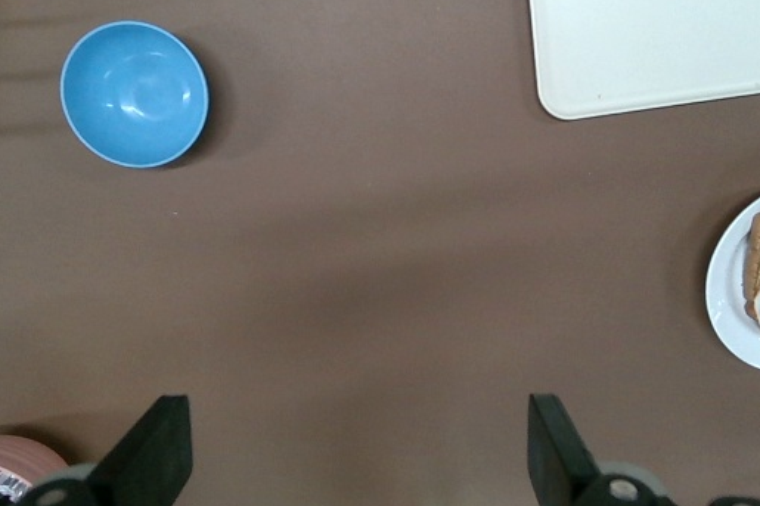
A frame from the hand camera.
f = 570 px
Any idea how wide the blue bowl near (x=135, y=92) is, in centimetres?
approx. 13.4 cm
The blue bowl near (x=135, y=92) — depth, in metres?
approx. 0.566 m
